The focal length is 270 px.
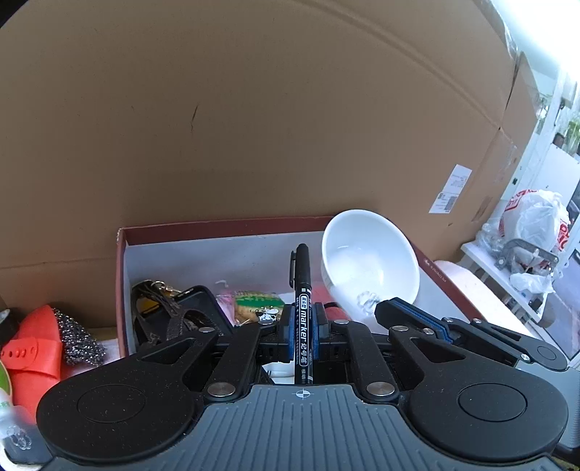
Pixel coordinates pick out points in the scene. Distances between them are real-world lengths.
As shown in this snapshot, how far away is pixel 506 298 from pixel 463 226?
24.1 centimetres

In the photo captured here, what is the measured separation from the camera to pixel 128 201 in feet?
0.551

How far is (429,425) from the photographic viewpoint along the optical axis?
4.2cm

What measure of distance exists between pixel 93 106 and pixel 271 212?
174mm

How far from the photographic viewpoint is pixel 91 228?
16.2 centimetres

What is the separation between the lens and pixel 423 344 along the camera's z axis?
8.1 cm

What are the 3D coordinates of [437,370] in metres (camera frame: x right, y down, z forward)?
(0.037, 0.034, 0.061)

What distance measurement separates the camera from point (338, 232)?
0.270 m

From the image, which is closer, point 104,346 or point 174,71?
point 174,71

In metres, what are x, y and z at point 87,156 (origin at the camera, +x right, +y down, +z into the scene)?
(-0.141, -0.058, 0.132)

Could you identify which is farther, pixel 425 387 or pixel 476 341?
pixel 476 341

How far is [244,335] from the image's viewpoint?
0.091 meters

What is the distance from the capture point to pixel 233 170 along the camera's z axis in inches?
7.80

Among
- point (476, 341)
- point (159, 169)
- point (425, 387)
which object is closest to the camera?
point (425, 387)

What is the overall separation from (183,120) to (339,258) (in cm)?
20.5

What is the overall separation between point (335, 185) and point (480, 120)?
27.4cm

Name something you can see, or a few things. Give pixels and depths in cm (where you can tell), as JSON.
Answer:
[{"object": "strap", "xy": [173, 315]}, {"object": "red box", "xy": [218, 226], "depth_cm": 21.9}, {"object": "white bowl", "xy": [370, 261], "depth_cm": 30.2}, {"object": "black marker", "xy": [303, 275]}, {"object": "steel scourer", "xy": [78, 342], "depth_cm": 16.9}, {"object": "green snack packet", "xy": [257, 301], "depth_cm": 23.5}]

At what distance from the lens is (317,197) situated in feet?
0.844
